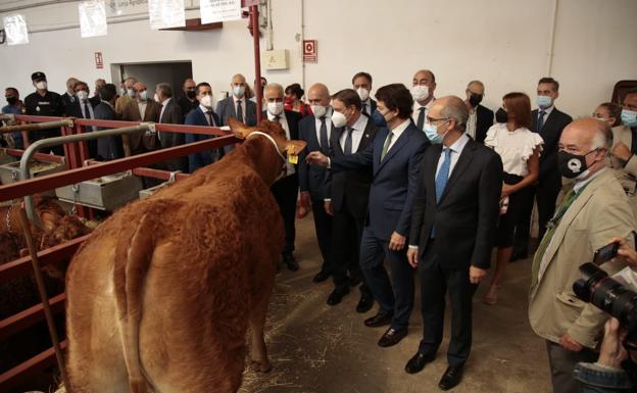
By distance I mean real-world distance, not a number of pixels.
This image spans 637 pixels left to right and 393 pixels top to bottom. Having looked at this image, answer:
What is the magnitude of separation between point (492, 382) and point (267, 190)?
1.90 m

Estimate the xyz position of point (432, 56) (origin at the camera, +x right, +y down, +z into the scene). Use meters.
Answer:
(1.53, -1.88, 5.81)

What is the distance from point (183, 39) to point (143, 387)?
788 centimetres

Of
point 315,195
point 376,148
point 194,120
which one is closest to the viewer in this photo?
point 376,148

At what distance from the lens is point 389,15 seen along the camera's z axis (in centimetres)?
604

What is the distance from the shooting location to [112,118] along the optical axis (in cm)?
616

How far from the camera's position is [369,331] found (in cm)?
333

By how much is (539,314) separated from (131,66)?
33.3 feet

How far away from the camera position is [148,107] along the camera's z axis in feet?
22.3

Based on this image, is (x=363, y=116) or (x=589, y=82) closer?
(x=363, y=116)

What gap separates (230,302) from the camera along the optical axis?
5.71 ft

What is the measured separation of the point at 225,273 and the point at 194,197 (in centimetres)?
37

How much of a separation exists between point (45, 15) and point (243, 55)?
21.2ft

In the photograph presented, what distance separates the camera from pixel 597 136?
1.88 meters

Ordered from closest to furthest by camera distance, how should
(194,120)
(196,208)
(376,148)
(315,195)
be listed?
(196,208) → (376,148) → (315,195) → (194,120)

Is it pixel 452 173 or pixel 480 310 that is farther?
pixel 480 310

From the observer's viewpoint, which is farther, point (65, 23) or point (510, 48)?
point (65, 23)

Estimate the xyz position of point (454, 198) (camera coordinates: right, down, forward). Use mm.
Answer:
(782, 12, 2479)

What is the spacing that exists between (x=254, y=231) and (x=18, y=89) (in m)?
12.9

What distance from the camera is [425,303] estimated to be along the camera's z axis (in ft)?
9.21

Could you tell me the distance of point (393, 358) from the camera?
3.01m

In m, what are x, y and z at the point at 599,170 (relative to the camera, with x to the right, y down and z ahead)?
(1.26, -0.11, 1.94)

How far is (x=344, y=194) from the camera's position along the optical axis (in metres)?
3.58
